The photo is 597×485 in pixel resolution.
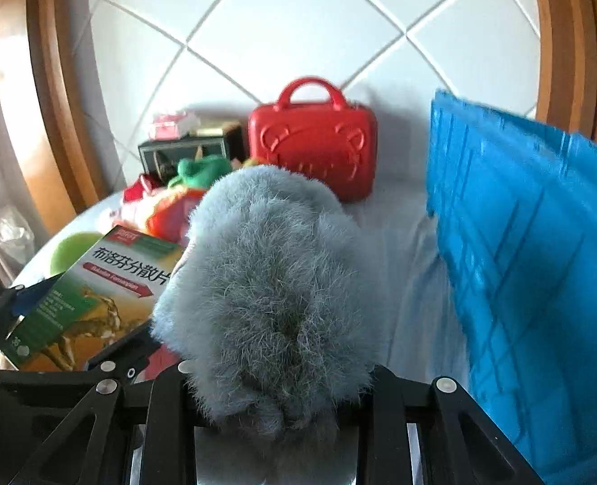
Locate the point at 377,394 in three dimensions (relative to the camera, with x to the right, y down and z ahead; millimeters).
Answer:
(24, 45, 71)

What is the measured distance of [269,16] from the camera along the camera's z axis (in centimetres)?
51.3

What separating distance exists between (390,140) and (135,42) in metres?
0.791

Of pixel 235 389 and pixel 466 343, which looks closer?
pixel 235 389

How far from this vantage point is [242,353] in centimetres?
6.7

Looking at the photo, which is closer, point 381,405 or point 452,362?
point 381,405

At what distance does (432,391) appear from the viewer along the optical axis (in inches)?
2.80

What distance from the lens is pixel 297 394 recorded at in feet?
0.219

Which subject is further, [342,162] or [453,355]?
[342,162]

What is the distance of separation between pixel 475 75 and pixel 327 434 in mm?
870

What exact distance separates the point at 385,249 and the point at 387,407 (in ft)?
1.512

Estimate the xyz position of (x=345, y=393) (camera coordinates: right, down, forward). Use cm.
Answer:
(1.4, 4.4, 7.1)

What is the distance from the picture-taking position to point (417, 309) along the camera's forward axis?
38.9cm

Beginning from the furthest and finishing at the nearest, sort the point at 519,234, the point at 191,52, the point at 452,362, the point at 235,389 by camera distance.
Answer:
the point at 191,52
the point at 452,362
the point at 519,234
the point at 235,389

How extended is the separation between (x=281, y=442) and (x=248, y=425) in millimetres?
12

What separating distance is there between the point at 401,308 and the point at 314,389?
36.4cm

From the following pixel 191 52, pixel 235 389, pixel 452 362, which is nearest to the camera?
pixel 235 389

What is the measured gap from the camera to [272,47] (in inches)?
22.37

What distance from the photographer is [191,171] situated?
16.74 inches

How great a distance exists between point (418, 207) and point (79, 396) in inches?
27.23

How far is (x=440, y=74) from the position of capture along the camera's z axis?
575 millimetres

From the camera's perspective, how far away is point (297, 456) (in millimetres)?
66

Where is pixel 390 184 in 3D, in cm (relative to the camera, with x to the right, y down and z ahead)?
(25.4, -16.0, 72.2)
